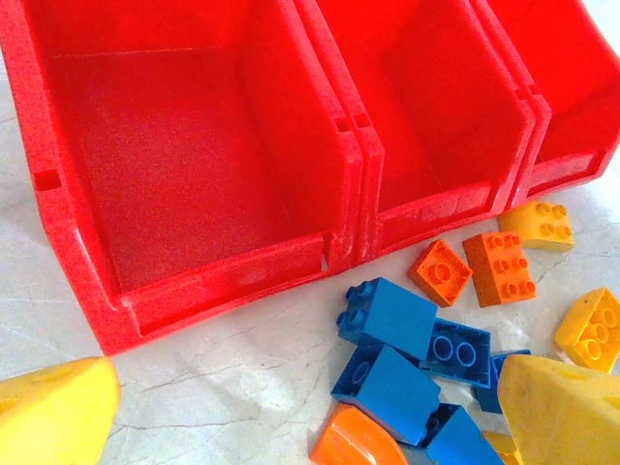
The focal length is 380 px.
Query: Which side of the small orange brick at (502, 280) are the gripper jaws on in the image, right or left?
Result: Left
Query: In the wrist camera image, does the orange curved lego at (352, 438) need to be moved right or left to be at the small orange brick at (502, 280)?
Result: Right
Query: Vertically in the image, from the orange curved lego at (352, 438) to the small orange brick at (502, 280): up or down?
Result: Up
